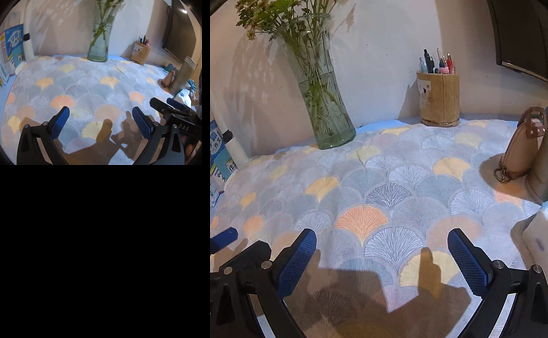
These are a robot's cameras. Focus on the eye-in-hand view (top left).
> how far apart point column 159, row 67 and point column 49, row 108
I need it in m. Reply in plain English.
As the crow flies, point column 159, row 67 to point column 49, row 108 is 0.716 metres.
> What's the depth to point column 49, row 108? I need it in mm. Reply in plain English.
The distance between the lens and point column 49, row 108 is 132 millimetres.
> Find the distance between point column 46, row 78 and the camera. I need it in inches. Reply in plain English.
Point column 46, row 78 is at a depth of 7.5 inches.
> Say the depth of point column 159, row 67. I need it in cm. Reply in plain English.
Measured from the camera, point column 159, row 67 is 48.7 centimetres away.
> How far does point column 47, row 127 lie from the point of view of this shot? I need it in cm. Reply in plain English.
The range from the camera to point column 47, row 127 is 5.7 centimetres.
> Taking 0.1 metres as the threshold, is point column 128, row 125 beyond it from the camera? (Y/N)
Y
